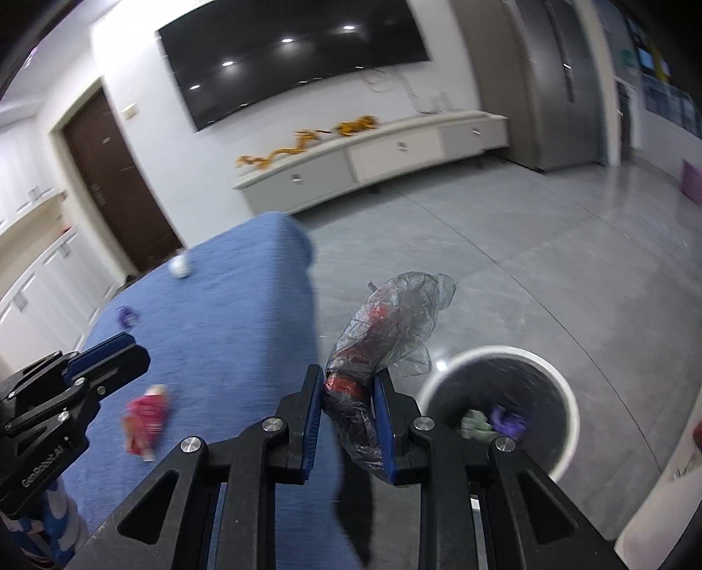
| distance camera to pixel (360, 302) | 0.95 m |
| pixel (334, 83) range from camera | 1.25 m |
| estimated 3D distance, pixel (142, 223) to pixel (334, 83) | 2.07 m |
